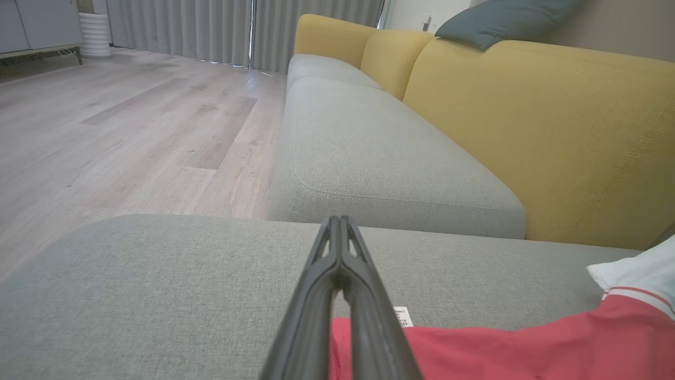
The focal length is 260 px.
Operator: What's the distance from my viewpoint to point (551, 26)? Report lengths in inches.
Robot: roughly 32.5in
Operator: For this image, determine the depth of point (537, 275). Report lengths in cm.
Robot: roughly 30.5cm
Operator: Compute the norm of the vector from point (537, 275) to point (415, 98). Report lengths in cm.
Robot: roughly 115.1cm
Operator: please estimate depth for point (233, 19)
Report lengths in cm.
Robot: roughly 289.7cm
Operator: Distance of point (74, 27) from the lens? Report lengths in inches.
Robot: roughly 75.5in
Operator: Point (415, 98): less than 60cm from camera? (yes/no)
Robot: no
